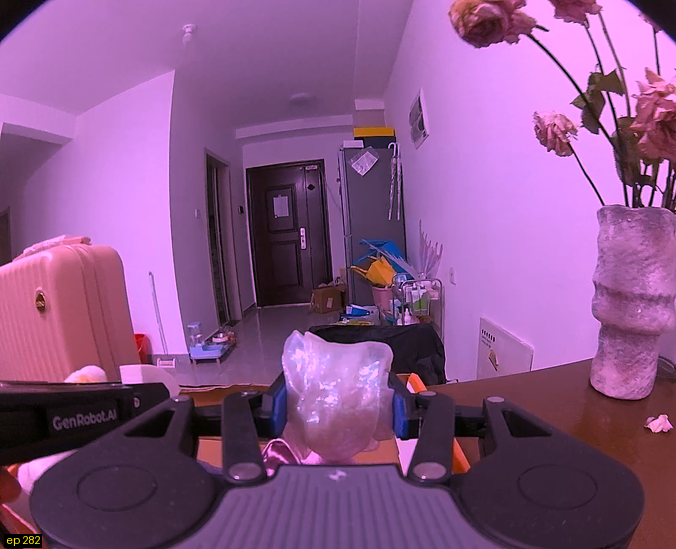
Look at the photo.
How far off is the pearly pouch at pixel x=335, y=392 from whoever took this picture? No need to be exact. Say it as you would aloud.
Eleven centimetres

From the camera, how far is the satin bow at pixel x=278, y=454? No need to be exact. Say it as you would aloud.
Sixteen centimetres

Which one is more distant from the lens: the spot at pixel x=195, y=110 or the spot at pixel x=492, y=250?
The spot at pixel x=195, y=110

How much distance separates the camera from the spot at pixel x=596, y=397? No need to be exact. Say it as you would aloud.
Twenty-nine centimetres

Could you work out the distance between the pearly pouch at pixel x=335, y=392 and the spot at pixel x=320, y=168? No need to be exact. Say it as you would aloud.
Four hundred sixty-six centimetres

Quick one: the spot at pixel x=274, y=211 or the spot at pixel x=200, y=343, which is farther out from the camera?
The spot at pixel x=274, y=211

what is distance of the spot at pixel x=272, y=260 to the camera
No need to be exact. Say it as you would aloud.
Four hundred fifty-eight centimetres

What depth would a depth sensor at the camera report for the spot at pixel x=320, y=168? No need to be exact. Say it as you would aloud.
Four hundred thirty centimetres

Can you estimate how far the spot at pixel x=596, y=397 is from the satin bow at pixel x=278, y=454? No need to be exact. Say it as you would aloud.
Thirty-nine centimetres

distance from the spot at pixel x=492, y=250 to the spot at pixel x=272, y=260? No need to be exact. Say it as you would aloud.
Three hundred eighty-four centimetres

